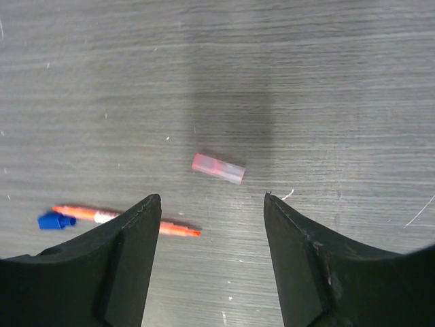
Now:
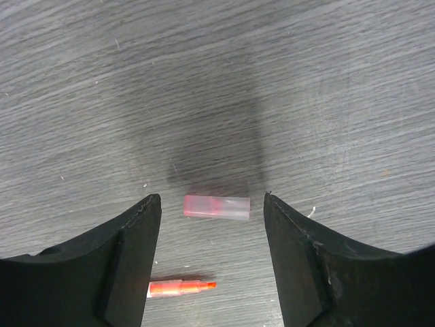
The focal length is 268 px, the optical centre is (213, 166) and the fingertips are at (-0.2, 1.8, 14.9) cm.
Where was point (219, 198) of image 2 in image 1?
[222, 162]
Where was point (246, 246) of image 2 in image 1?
[232, 208]
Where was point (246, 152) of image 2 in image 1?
[251, 131]
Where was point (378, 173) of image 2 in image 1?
[348, 174]
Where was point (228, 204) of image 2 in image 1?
[227, 168]
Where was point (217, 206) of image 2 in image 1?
[219, 168]
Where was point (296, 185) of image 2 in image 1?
[283, 168]
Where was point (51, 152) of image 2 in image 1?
[103, 94]
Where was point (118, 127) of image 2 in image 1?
[161, 88]
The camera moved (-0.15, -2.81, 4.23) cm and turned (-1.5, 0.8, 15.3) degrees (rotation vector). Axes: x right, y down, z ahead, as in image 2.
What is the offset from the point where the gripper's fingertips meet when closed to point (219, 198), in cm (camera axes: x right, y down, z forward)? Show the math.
Same point in image 1: (222, 162)
Lens distortion: small
Corrected for the turn = (222, 162) rotated by (1.5, -0.8, -15.3) degrees = (216, 153)
Shift in y = 153 − 198 = -45 px
Pixels from centre = 153 − 166 = -13 px
Depth = (focal length × move down − pixels from centre × move ahead) ÷ shift = (268 × (-2.81) − (-13) × 4.23) ÷ (-45) = (-753.08 − (-54.99)) ÷ (-45) = -698.09 ÷ (-45) = 15.5 cm
Right of the camera = (x − centre x) × depth ÷ focal length = (219 − 213) × 15.5 ÷ 268 = 0.3 cm
Down from the camera = (y − centre y) × depth ÷ focal length = (198 − 166) × 15.5 ÷ 268 = 1.9 cm
Offset = (right, down, depth) − fingertips = (0.3, 1.9, 15.5) − (-0.2, 1.8, 14.9) = (0.5, 0.1, 0.6) cm
Between the fingers? yes
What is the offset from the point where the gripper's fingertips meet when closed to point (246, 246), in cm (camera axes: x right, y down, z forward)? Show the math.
Same point in image 1: (232, 208)
Lens distortion: small
Corrected for the turn = (232, 208) rotated by (1.5, -0.8, -15.3) degrees = (238, 195)
Shift in y = 195 − 246 = -51 px
Pixels from centre = 195 − 166 = 29 px
Depth = (focal length × move down − pixels from centre × move ahead) ÷ shift = (268 × (-2.81) − 29 × 4.23) ÷ (-51) = (-753.08 − 122.67) ÷ (-51) = -875.75 ÷ (-51) = 17.2 cm
Right of the camera = (x − centre x) × depth ÷ focal length = (246 − 213) × 17.2 ÷ 268 = 2.1 cm
Down from the camera = (y − centre y) × depth ÷ focal length = (246 − 166) × 17.2 ÷ 268 = 5.1 cm
Offset = (right, down, depth) − fingertips = (2.1, 5.1, 17.2) − (-0.2, 1.8, 14.9) = (2.3, 3.3, 2.3) cm
Between the fingers? no
